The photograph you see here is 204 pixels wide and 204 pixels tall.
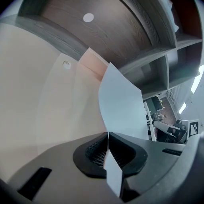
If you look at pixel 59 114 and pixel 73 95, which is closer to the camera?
pixel 59 114

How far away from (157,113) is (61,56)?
2528mm

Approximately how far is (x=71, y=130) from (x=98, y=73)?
188 mm

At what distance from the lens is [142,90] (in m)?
0.403

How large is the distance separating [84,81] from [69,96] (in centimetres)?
6.3

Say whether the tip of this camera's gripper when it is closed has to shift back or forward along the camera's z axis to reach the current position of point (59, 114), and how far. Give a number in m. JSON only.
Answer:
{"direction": "back", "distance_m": 0.022}

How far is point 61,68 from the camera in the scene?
4.40 inches

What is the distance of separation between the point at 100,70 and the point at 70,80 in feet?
0.353

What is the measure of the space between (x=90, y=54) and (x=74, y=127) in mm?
176

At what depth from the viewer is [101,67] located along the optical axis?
0.178 m

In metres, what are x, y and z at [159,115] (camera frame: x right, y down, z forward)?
(1.965, 0.447, 1.517)

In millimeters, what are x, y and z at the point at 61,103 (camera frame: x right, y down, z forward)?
(-69, 3, 93)

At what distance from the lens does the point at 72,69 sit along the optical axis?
13.5 cm

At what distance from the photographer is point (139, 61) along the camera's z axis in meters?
0.200

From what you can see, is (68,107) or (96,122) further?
(96,122)

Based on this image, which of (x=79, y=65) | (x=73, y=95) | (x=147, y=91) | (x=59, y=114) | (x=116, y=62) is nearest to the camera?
(x=59, y=114)

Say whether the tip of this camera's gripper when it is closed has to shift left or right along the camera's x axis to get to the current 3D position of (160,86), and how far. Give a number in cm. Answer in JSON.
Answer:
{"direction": "right", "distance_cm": 37.8}

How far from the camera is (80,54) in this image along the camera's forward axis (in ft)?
0.597

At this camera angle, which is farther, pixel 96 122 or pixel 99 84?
pixel 99 84

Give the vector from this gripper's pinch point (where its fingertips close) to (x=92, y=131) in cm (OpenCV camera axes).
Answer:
(-3.9, 0.6, 0.9)

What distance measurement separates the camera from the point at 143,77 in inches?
14.38

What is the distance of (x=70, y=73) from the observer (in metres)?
0.126

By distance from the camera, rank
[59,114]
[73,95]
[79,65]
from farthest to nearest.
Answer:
1. [79,65]
2. [73,95]
3. [59,114]

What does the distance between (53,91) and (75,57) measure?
0.139 m

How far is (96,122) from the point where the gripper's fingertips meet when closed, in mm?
41

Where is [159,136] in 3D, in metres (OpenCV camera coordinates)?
(0.220, 0.138, 0.155)

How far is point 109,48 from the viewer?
25.5 centimetres
